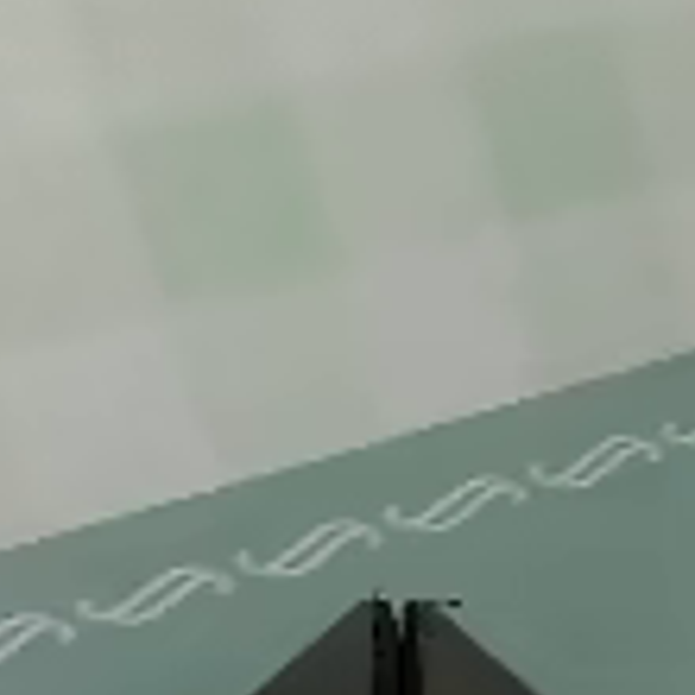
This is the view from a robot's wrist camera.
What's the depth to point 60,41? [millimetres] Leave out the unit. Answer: 313
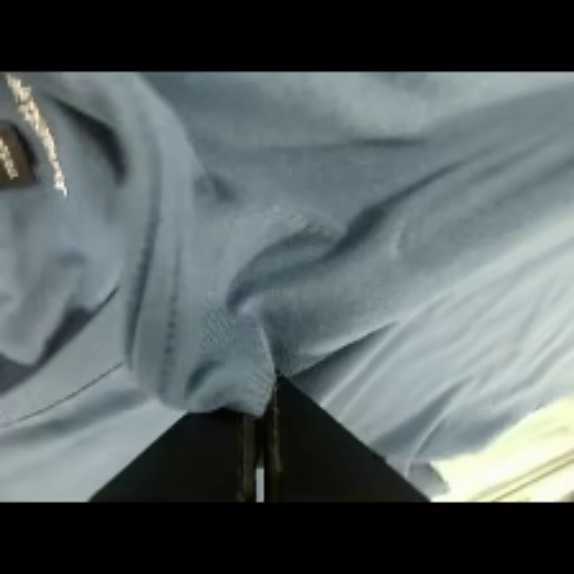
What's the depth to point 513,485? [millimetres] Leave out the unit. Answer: 548
